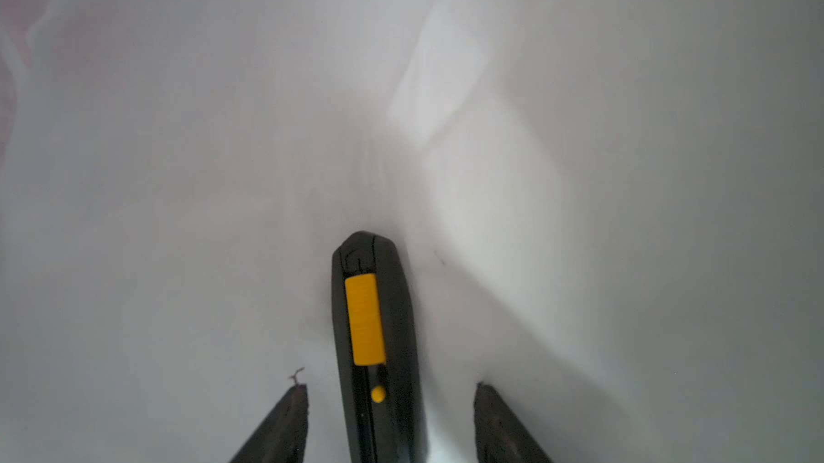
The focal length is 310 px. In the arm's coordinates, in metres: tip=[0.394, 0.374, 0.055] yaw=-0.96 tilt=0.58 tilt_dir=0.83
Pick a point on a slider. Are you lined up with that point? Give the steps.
Slider: pixel (364, 317)
Going straight down, the gripper lands at: (395, 384)
Offset right in the image ≈ -0.012 m
Offset up in the image ≈ 0.023 m
Image right, in the arm's axes = (cos(yaw), sin(yaw)) = (cos(-0.96), sin(-0.96)) = (0.574, -0.819)
Image up, in the arm's axes = (-sin(yaw), cos(yaw)) = (0.819, 0.574)
Move = offset right × image right + offset up × image up = -0.012 × (0.574, -0.819) + 0.023 × (0.819, 0.574) = (0.012, 0.023) m
Target = tip + move = (0.394, 0.374) + (0.012, 0.023) = (0.406, 0.397) m
Distance to move = √(0.012² + 0.023²) = 0.026 m
Lined up (within 0.02 m)? 0.026 ≥ 0.02, so no
